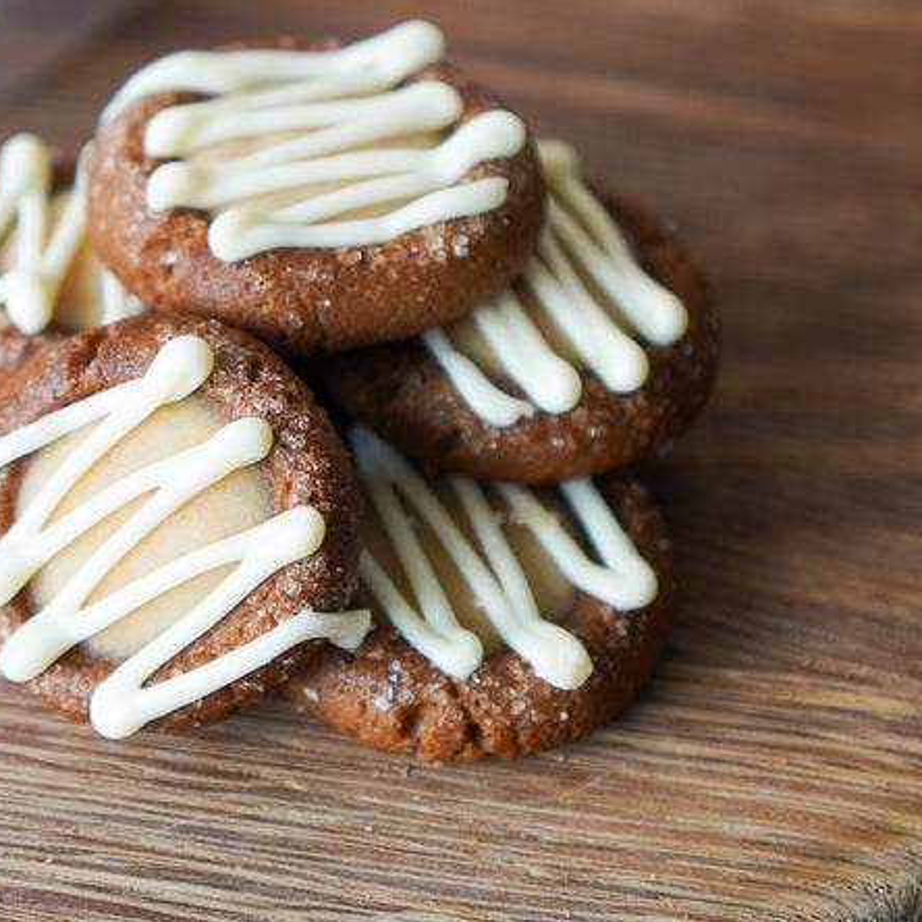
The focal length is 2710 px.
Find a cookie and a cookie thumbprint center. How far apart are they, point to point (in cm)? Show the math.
Cookie: at (312, 187), depth: about 29.5 cm
Cookie thumbprint center: at (127, 522), depth: about 28.1 cm
Gap across the image: about 4.0 cm
Depth gap = 29.5 - 28.1 = 1.4 cm
Straight-line distance = sqrt(gap across the image^2 + depth gap^2) = sqrt(4.0^2 + 1.4^2) = 4.2 cm
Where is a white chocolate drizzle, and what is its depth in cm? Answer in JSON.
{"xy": [318, 142], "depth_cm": 29.8}
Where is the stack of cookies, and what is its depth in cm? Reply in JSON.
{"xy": [300, 401], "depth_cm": 28.2}
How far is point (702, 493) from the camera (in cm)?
32.6
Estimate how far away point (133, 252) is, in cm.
29.1
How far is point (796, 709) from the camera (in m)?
0.30
